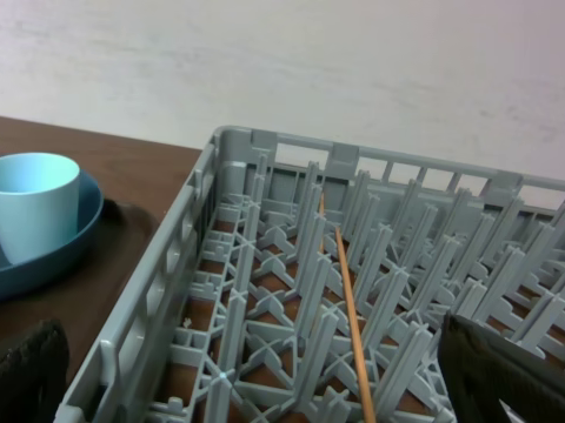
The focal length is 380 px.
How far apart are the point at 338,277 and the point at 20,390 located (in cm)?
30.7

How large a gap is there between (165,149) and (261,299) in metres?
0.358

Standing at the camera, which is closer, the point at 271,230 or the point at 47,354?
the point at 47,354

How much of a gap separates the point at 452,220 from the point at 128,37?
49.2 centimetres

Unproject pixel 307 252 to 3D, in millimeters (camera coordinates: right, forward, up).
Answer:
(22, 350, -37)

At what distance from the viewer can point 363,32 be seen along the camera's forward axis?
1.706 feet

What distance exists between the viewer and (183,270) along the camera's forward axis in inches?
11.33

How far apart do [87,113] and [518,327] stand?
62.2 centimetres

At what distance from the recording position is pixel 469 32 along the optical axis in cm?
51.7

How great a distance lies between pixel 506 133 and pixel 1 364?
0.650 meters

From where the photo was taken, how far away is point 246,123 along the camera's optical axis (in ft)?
1.920

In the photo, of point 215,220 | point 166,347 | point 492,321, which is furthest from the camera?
point 215,220

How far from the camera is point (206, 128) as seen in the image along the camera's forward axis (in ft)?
1.937

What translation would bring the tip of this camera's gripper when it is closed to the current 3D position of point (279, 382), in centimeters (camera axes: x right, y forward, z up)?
(0.7, 17.1, -8.4)

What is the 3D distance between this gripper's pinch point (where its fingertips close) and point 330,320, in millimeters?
127

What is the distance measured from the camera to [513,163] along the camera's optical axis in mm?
601

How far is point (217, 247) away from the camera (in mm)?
374

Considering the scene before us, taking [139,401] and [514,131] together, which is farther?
[514,131]

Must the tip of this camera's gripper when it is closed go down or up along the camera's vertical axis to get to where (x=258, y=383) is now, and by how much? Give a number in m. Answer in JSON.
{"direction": "down", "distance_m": 0.085}

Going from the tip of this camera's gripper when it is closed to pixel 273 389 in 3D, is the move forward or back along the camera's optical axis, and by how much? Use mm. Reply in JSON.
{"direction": "forward", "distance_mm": 155}

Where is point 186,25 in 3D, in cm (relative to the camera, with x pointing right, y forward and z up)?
(-13.4, 52.0, 26.1)

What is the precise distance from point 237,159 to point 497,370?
1.279ft

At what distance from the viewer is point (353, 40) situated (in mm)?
525

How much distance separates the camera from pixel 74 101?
576 mm

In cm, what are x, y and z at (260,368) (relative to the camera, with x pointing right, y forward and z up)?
(-1.6, 27.2, -11.2)

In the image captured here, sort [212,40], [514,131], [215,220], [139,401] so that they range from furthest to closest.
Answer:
[514,131]
[212,40]
[215,220]
[139,401]

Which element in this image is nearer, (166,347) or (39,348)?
(39,348)
